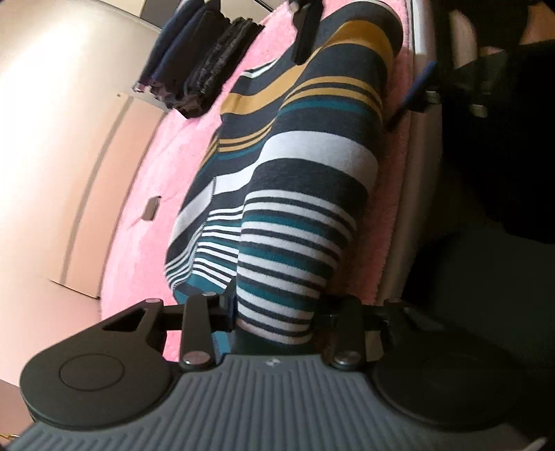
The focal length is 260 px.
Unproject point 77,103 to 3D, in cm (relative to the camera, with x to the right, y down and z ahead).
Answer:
(-157.9, -99.9, 139.8)

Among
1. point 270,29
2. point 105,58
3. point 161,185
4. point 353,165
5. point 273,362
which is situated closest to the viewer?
point 273,362

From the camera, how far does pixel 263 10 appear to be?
4.585ft

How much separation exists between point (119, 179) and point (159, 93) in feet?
4.487

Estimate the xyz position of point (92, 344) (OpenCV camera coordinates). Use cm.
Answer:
(-5.6, 3.5, 5.7)

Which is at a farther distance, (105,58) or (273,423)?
(105,58)

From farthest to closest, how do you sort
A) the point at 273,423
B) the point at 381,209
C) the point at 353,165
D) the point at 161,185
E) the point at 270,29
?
the point at 161,185 → the point at 270,29 → the point at 381,209 → the point at 353,165 → the point at 273,423

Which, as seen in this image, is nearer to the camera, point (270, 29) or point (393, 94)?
point (393, 94)

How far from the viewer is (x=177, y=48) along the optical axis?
553mm

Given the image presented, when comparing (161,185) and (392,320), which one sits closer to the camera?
(392,320)

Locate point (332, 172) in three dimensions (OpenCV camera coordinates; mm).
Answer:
(22, -22, 97)

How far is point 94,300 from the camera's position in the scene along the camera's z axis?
1543 mm

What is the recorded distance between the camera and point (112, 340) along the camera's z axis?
0.062 metres

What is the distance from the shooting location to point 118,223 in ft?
5.602

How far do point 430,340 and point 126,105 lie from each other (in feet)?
7.421

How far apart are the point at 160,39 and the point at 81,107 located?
5.155 feet

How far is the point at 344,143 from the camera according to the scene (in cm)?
9.7

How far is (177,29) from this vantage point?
53.2cm

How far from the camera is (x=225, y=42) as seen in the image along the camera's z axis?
604 millimetres

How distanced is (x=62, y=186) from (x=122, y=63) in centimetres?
113.8

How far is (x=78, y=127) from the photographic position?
1443mm

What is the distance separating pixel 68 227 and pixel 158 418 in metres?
2.105
